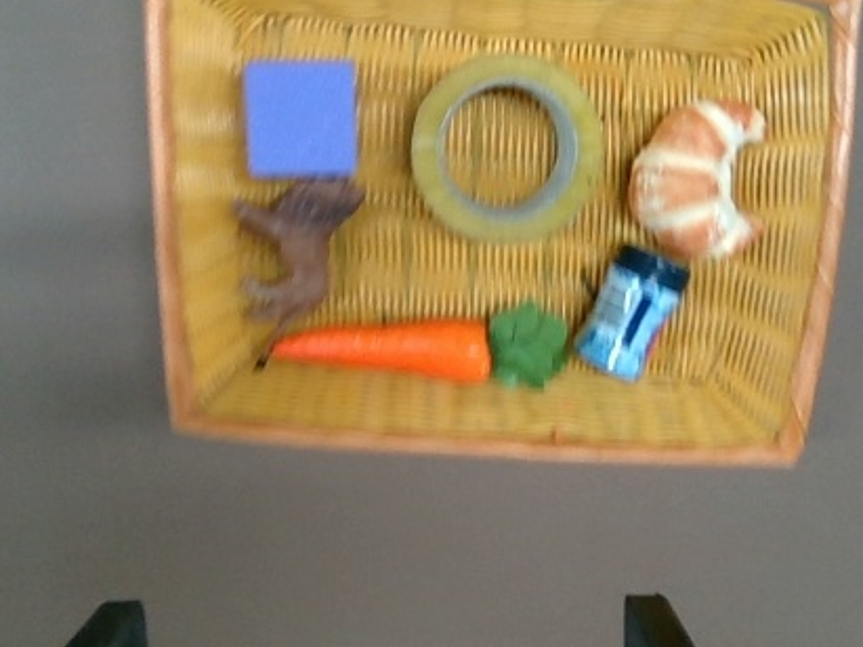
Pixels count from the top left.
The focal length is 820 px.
Please tell me the depth of the tape at pixel 578,133 as seen from the camera.
It's roughly 0.482 m from the lens.
Grasp planning: width of the tape at pixel 578,133?
About 0.113 m across.
Could you work out the distance between the tape at pixel 578,133 and the yellow basket at pixel 654,38?
0.077 m
